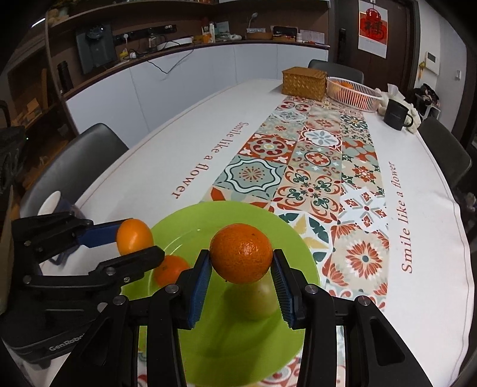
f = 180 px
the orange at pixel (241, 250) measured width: 0.039 meters.
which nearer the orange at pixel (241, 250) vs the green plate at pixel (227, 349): The orange.
